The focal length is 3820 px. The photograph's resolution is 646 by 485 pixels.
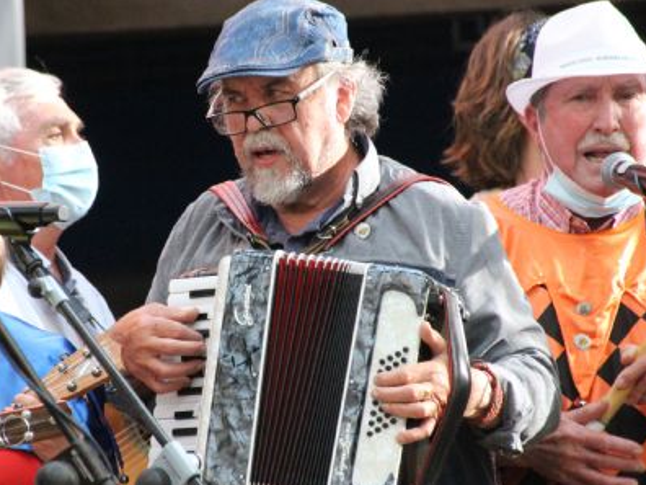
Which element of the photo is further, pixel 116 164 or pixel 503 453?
pixel 116 164

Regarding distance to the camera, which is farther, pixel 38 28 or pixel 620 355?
pixel 38 28

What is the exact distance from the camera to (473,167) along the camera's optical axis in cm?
1059

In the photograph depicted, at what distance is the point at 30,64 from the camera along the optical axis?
58.3 feet

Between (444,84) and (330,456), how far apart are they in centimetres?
1016

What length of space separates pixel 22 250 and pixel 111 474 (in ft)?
1.70

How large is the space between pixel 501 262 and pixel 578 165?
0.97 m

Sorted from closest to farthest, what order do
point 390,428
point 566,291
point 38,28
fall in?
point 390,428, point 566,291, point 38,28

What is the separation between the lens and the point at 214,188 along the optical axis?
29.4 ft

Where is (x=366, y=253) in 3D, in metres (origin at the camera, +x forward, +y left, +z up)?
(8.45, -0.10, -0.03)

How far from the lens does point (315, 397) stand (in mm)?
8009

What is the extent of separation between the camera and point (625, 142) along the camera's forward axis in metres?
9.41

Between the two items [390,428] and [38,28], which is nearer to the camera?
[390,428]

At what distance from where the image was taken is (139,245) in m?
18.1

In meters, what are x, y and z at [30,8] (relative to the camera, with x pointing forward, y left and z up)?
(17.18, 1.32, 1.05)

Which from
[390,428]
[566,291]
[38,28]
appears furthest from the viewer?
[38,28]

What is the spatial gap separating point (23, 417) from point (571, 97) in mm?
1715

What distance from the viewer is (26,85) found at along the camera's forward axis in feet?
38.2

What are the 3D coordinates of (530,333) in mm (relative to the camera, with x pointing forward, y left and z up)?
(8444, -460, -202)

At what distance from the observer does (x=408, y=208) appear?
336 inches

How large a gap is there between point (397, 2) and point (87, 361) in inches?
334

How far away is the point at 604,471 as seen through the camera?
895 centimetres

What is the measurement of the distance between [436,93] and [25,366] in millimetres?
10534
